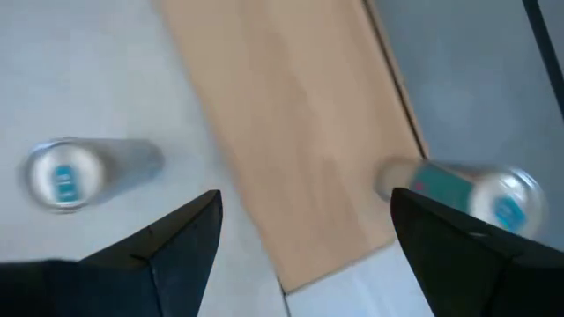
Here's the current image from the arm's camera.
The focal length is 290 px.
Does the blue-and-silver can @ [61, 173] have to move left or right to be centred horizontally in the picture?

Right

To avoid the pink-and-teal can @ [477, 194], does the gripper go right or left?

Left

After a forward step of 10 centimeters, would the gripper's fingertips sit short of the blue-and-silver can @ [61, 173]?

No

